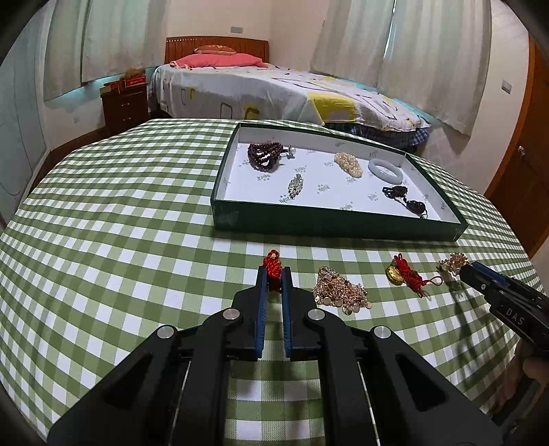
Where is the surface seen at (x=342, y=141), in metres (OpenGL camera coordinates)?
(0.119, 0.141, -0.341)

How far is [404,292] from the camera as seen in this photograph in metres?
0.16

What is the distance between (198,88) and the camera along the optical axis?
2.909 feet

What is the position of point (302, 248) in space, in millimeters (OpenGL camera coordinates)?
(24, -24, -188)

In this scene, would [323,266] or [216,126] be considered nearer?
[323,266]

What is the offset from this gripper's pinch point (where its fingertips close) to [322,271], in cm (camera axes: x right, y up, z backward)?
(3.9, -0.6, -3.8)

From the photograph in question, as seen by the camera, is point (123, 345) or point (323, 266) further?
point (323, 266)

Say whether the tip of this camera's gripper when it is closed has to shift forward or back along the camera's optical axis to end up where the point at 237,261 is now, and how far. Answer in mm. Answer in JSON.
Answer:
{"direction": "forward", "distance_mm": 38}

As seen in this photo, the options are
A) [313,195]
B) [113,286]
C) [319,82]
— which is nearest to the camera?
[113,286]

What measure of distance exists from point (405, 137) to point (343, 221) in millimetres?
1254

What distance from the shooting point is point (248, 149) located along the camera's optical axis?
30.4 centimetres

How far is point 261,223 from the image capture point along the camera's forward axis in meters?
0.18

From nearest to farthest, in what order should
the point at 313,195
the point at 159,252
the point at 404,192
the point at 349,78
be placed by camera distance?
the point at 159,252
the point at 313,195
the point at 404,192
the point at 349,78

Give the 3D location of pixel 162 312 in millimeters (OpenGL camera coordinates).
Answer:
(-80, -65, -125)

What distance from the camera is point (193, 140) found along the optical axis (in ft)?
1.08

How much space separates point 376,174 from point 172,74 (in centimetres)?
166.4

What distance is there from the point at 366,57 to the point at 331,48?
414mm

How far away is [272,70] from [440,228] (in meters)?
1.79

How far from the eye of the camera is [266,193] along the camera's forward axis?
0.778 ft

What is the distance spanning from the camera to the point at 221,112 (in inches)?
31.22

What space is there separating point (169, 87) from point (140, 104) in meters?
0.50

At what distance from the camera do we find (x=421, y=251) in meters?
0.20

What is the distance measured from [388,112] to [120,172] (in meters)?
1.21

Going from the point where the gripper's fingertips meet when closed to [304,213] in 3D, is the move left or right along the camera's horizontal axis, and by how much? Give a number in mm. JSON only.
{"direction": "right", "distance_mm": 25}

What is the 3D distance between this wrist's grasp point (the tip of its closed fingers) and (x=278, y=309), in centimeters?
3.1

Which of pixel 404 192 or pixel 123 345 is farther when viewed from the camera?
pixel 404 192

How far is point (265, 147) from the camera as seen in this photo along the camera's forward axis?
30.3 centimetres
